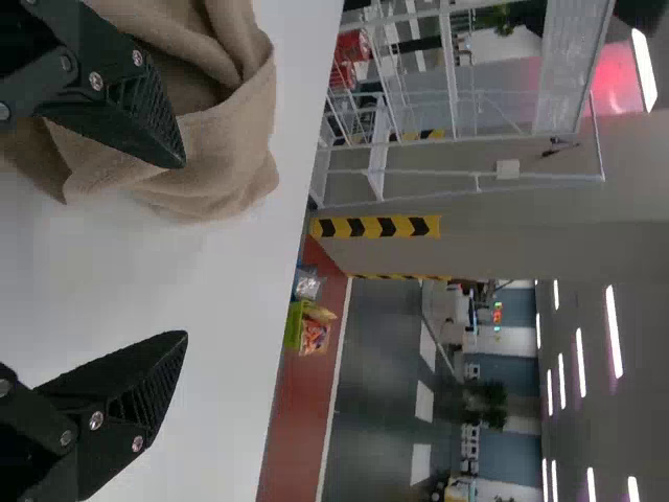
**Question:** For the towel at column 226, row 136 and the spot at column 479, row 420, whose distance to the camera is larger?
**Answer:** spot at column 479, row 420

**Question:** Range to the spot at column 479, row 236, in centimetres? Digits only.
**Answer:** 229.9

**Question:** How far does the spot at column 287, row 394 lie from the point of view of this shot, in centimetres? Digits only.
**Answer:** 230.7

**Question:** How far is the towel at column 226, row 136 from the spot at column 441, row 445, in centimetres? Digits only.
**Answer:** 1006.8

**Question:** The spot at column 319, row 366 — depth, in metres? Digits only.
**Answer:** 2.737

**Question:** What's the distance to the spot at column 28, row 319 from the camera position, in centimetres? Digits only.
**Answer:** 26.0

